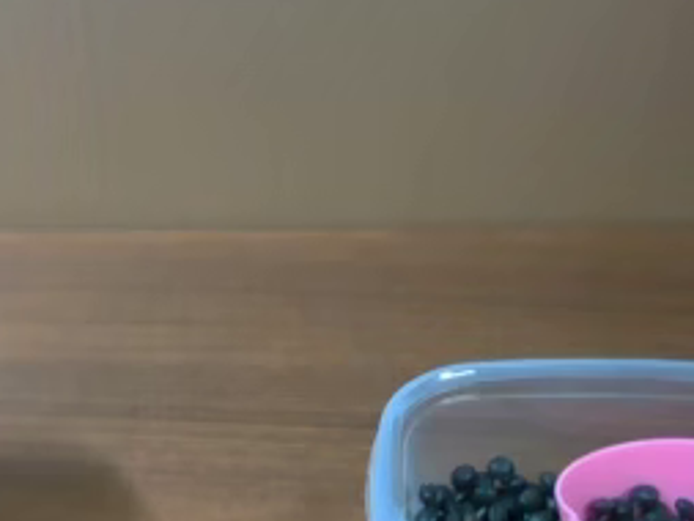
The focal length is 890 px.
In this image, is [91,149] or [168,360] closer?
[168,360]

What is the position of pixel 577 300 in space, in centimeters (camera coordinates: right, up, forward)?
(13.4, -2.3, 52.9)

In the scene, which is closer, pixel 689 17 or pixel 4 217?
pixel 689 17

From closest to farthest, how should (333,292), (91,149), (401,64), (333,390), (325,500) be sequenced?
(325,500) < (333,390) < (333,292) < (401,64) < (91,149)

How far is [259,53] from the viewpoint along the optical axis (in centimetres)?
58.9

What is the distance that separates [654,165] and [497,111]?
0.369 feet

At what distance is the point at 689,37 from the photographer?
0.568 m

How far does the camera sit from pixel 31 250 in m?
0.622

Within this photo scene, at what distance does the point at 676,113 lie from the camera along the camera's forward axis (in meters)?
0.591

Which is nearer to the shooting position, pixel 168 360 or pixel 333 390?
pixel 333 390

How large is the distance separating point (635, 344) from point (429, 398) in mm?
201

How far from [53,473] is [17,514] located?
0.092 ft

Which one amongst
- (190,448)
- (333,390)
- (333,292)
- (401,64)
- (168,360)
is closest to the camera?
(190,448)

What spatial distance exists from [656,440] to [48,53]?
1.524 feet

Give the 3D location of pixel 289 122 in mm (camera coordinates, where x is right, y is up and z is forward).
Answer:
(-41, 95, 610)

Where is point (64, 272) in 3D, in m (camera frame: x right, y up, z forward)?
(-0.190, -0.008, 0.588)

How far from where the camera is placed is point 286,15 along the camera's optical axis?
22.69 inches

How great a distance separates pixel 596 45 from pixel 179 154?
289 mm

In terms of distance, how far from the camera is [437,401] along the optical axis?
32.8cm

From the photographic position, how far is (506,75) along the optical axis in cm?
58.6

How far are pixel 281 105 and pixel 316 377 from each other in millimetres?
219

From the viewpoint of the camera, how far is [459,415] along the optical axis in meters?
0.333

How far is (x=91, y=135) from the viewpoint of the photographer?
0.623m
